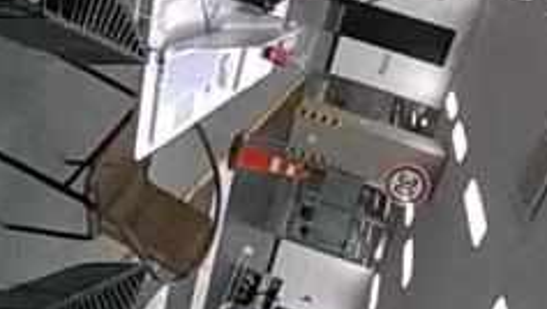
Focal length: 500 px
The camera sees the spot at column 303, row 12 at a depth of 22 feet.
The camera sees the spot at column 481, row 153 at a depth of 20 feet.
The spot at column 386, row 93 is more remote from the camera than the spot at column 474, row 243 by 15 feet.
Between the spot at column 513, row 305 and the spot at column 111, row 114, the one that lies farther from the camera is the spot at column 513, row 305.
